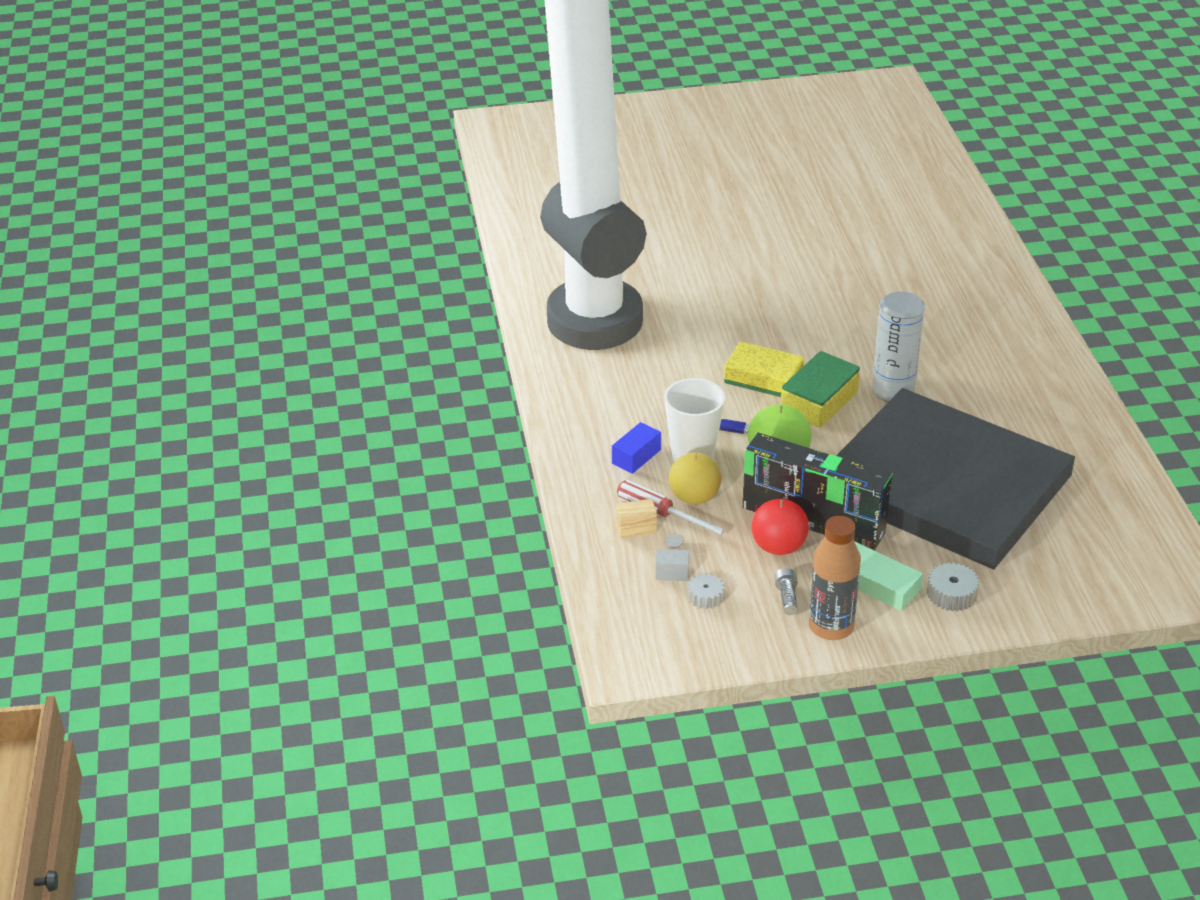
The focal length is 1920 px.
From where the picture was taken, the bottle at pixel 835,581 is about 1.97 metres away.
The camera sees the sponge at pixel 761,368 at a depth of 2.35 metres.
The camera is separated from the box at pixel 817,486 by 2.11 metres.
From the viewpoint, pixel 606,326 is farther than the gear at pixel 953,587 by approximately 0.35 metres.
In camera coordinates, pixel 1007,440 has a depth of 2.23 metres.
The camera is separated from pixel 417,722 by 3.14 metres.
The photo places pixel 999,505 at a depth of 2.14 metres.
